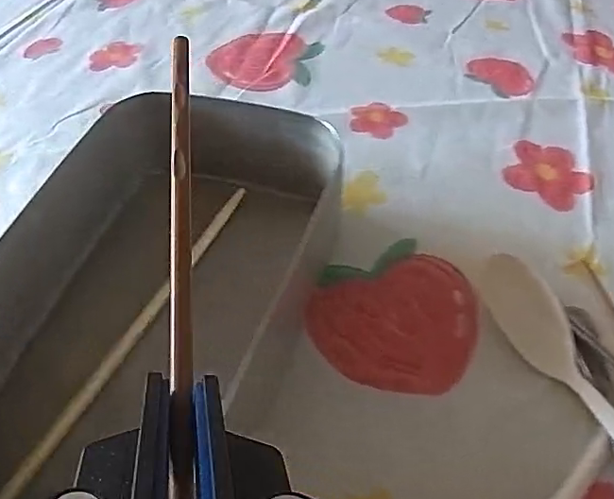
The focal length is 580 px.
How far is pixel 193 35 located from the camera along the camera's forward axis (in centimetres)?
42.9

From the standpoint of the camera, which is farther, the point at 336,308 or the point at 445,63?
the point at 445,63

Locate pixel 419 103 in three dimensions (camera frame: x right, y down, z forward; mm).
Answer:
(75, -92, 363)

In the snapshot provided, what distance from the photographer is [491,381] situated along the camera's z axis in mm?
238

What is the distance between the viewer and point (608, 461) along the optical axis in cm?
21.1

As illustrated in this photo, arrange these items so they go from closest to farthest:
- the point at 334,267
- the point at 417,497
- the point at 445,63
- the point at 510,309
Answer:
the point at 417,497 → the point at 510,309 → the point at 334,267 → the point at 445,63

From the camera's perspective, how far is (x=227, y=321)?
257mm

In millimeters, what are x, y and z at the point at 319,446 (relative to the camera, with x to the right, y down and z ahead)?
(7, 77, 221)

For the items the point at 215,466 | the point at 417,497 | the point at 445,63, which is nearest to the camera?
the point at 215,466

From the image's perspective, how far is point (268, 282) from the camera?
0.271 meters

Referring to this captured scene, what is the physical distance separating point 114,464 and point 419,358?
0.583 ft

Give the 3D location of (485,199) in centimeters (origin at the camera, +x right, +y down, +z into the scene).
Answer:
(9.8, -2.6, 30.7)

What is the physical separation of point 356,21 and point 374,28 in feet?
0.059

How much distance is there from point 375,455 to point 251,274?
10.4 cm

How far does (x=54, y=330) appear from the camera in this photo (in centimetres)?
25.3

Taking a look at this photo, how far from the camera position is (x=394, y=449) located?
0.721ft

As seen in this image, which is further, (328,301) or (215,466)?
(328,301)

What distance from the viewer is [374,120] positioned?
1.152 feet

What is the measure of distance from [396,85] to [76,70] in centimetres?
23.8

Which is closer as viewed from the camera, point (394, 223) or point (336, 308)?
point (336, 308)

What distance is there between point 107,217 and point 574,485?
25.9cm

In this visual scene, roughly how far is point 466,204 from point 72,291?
0.683ft

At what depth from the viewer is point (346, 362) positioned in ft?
0.805
